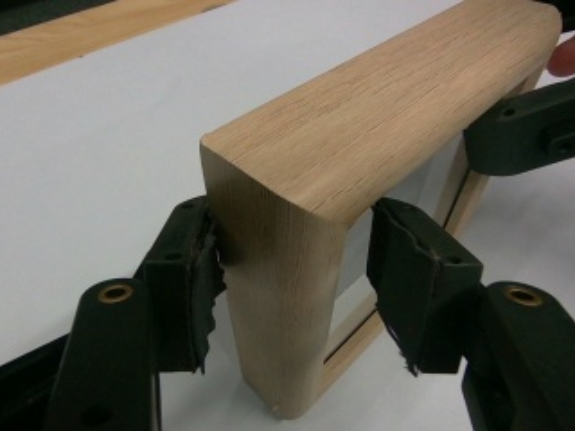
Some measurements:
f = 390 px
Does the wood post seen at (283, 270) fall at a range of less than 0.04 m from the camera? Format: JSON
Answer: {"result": false}
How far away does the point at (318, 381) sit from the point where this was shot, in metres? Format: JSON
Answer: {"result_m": 0.130}
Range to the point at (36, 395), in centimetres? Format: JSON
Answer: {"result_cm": 5.9}
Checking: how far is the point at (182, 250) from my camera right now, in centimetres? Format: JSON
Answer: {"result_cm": 7.5}
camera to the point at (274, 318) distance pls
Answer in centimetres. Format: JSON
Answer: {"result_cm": 9.6}
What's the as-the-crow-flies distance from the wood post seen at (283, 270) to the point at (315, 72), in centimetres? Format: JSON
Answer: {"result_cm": 25.3}
